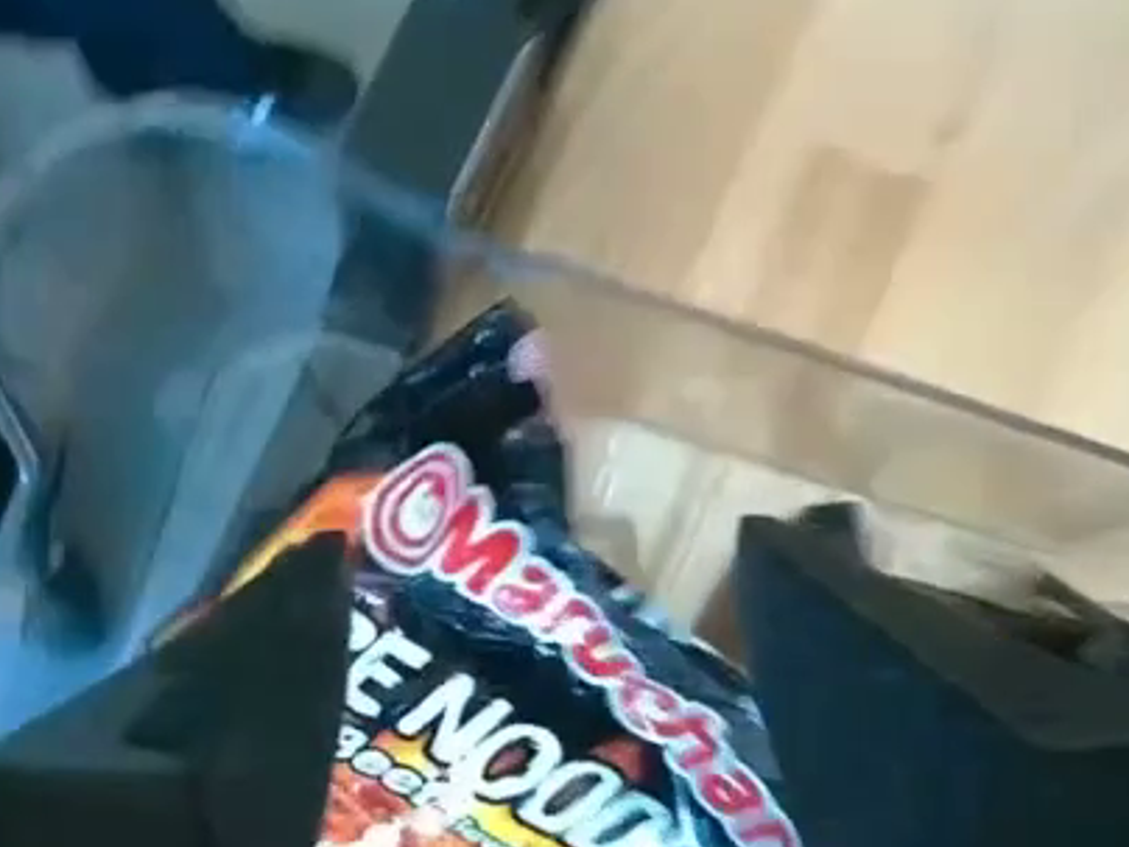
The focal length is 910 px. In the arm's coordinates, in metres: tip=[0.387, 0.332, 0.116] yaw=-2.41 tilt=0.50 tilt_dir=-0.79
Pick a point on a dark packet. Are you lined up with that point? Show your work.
Dark packet: pixel (512, 736)
Where the gripper would land: (512, 579)
Offset right in the picture ≈ 0.000 m
Offset up in the picture ≈ -0.025 m
Picture right, in the arm's axes = (cos(yaw), sin(yaw)) = (cos(-2.41), sin(-2.41)) = (-0.744, -0.668)
Picture up, in the arm's axes = (-sin(yaw), cos(yaw)) = (0.668, -0.744)
Move = offset right × picture right + offset up × picture up = 0.000 × (-0.744, -0.668) + (-0.025) × (0.668, -0.744) = (-0.017, 0.019) m
Target = tip + move = (0.387, 0.332) + (-0.017, 0.019) = (0.370, 0.351) m
Distance to move = √((-0.017)² + 0.019²) = 0.025 m
Lined up (within 0.02 m)? 0.025 ≥ 0.02, so no
